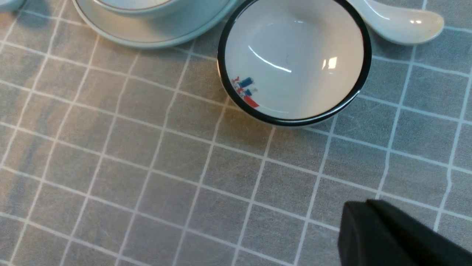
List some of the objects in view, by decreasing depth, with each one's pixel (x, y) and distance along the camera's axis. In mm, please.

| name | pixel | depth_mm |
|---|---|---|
| white ceramic spoon | [402, 26] | 286 |
| white bowl with black rim | [286, 63] | 282 |

